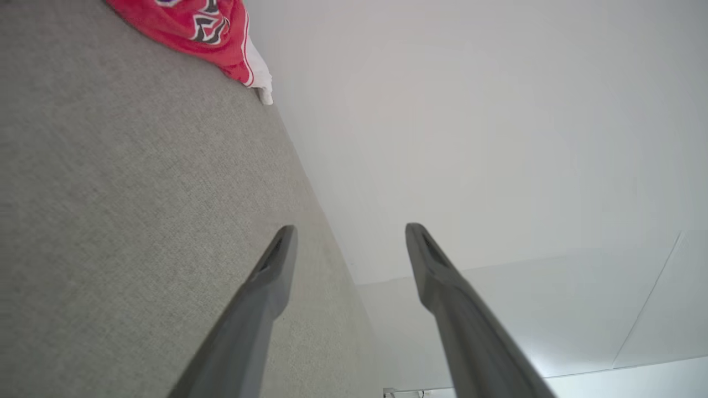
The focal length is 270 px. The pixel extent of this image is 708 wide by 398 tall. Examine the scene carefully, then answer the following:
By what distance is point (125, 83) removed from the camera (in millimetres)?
162

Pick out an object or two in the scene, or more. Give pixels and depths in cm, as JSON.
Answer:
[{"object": "garment", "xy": [193, 27], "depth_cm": 18.9}]

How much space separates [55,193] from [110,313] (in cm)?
6.4

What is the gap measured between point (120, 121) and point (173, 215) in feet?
0.20

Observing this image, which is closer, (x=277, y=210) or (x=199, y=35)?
(x=199, y=35)

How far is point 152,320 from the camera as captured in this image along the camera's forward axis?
15.0 cm

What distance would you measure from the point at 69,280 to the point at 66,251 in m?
0.01

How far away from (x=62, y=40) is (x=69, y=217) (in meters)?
0.09

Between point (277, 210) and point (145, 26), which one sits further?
point (277, 210)

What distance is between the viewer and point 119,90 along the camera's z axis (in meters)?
0.16

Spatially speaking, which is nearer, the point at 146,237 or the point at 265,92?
the point at 146,237

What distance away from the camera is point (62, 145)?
125mm

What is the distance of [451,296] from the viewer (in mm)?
72

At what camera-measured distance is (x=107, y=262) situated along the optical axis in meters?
0.13

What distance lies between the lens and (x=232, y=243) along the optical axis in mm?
219

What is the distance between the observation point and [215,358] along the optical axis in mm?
56

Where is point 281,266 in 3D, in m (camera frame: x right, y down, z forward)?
(-0.022, 0.023, 0.084)

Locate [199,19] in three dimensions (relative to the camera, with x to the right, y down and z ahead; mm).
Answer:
(-108, -122, 188)
